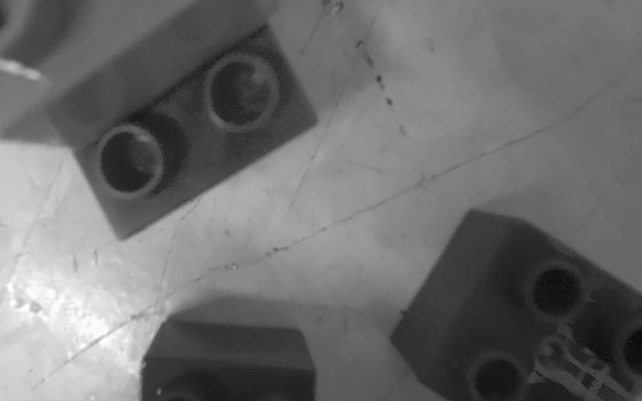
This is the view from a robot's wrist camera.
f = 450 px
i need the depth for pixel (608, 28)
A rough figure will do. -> Close to 11 centimeters.
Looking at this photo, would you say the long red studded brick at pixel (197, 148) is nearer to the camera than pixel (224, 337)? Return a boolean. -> true
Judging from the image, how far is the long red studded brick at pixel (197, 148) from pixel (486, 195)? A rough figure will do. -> They're about 7 centimeters apart.
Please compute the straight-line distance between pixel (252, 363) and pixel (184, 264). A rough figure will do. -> About 3 centimeters apart.
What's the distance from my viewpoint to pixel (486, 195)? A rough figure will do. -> It's 10 centimeters away.
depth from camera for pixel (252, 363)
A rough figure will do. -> Pixel (252, 363) sits about 8 centimeters away.
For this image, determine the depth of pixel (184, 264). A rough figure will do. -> Maybe 10 centimeters.
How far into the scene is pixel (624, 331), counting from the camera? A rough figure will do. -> Somewhere near 9 centimeters.
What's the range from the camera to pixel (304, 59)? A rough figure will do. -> That's 10 centimeters.
